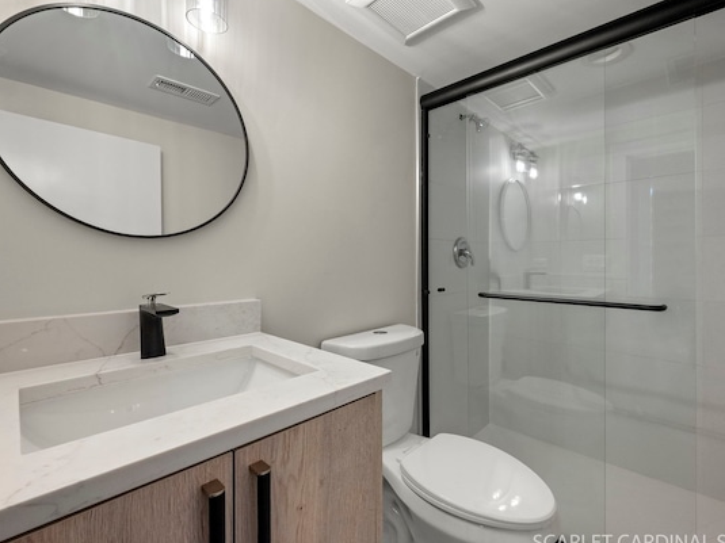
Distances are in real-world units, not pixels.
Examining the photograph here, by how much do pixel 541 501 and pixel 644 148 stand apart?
1.51m

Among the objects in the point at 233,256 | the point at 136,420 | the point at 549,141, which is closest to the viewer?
the point at 136,420

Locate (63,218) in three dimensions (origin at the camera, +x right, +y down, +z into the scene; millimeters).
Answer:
(-714, -127, 917)

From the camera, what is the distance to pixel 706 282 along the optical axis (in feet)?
5.11

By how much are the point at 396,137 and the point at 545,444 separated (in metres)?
1.71

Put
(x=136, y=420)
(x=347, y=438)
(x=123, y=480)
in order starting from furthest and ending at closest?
(x=136, y=420) > (x=347, y=438) > (x=123, y=480)

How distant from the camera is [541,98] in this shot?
1761 millimetres

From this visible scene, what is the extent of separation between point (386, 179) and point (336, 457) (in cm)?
129

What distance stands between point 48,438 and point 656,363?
7.13ft

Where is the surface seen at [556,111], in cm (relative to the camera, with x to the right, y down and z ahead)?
(95, -78, 176)

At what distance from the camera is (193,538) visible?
1.74 ft

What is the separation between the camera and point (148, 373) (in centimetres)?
89

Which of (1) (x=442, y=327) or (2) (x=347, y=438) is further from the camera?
(1) (x=442, y=327)

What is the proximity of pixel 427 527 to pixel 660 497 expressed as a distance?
4.09ft

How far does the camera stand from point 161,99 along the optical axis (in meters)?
1.06

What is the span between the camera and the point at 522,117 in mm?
1844

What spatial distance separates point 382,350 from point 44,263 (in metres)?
1.01

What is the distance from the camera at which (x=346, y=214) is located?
60.3 inches

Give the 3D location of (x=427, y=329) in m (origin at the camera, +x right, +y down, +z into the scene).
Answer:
(0.34, 0.30, 1.91)

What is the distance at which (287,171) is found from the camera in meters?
1.34

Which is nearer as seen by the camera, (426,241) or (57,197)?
(57,197)

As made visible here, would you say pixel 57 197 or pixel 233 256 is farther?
pixel 233 256

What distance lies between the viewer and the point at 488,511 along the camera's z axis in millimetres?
1007
